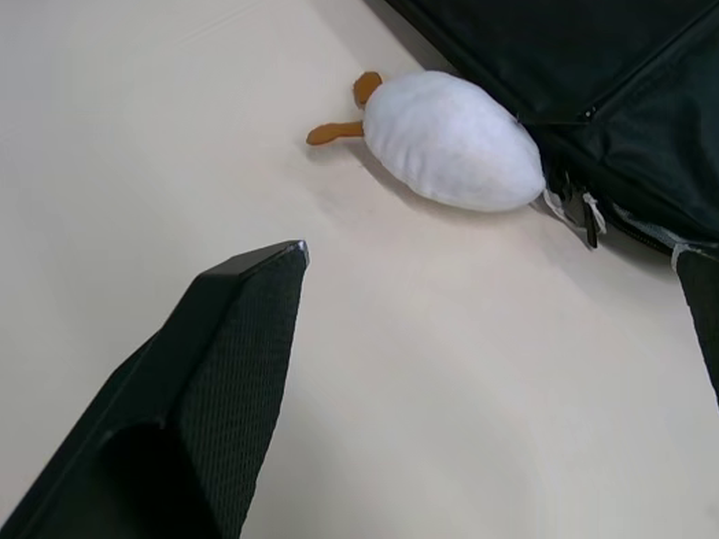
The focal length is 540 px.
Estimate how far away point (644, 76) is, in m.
0.25
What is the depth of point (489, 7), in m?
0.29
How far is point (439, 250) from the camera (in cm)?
25.3
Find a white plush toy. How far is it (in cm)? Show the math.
Position in the image: (432, 126)
Endpoints: (413, 190), (463, 81)
Size in pixels = sqrt((463 - 413)^2 + (190 - 81)^2) = 120 px
Real size ≈ 5.6 cm
Depth = focal length * real size / size in pixels = 540 * 5.6 / 120 = 25.2 cm
